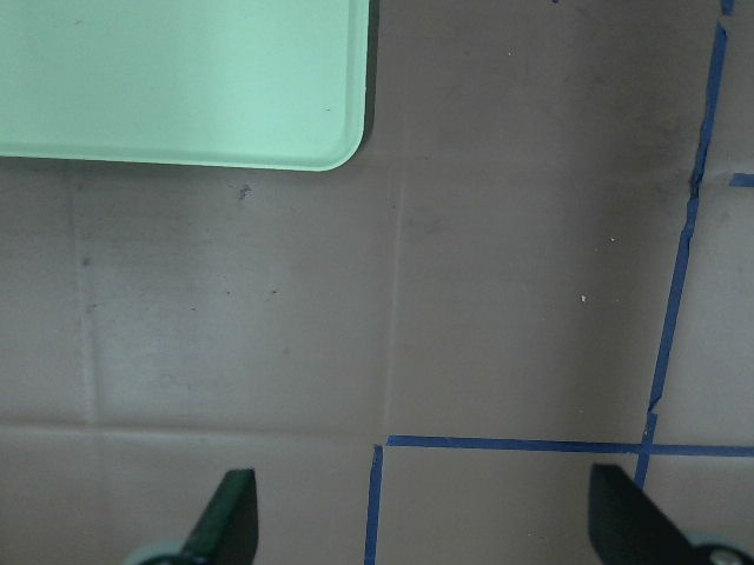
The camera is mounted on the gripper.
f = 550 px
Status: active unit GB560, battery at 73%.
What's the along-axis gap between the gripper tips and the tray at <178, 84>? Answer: I'd say 25.7 cm.
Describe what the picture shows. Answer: A pale green tray sits at the top left of a brownish-grey surface marked with strips of blue tape, with two dark gripper fingers at the bottom edge.
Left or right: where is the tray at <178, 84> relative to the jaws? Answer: Left, I think.
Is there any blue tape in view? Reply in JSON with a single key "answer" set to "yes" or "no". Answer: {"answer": "yes"}
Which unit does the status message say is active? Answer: The active unit is GB560.
